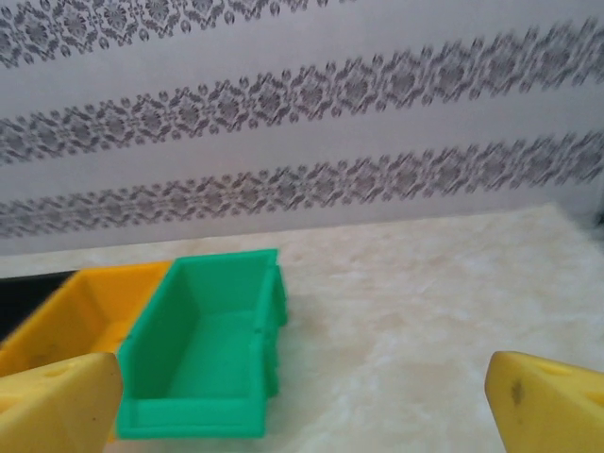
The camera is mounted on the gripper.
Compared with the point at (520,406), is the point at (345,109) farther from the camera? Yes
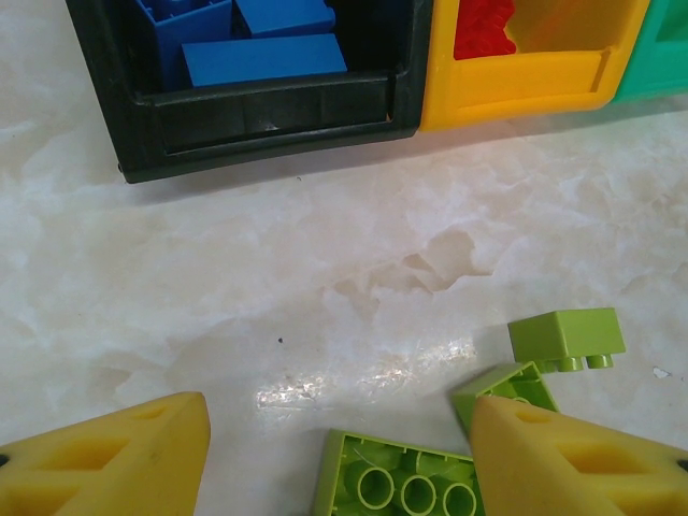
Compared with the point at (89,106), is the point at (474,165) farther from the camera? Yes
